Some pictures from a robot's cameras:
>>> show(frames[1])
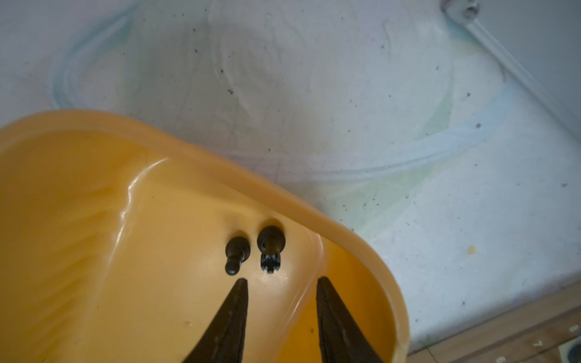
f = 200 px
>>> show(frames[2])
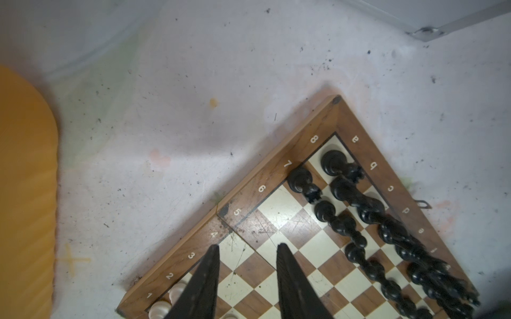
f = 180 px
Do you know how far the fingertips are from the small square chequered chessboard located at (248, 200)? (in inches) Roughly 1.8 in.
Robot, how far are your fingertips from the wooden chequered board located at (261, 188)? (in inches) Roughly 1.9 in.
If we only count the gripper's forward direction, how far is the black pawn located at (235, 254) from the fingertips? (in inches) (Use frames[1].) Roughly 1.1 in.
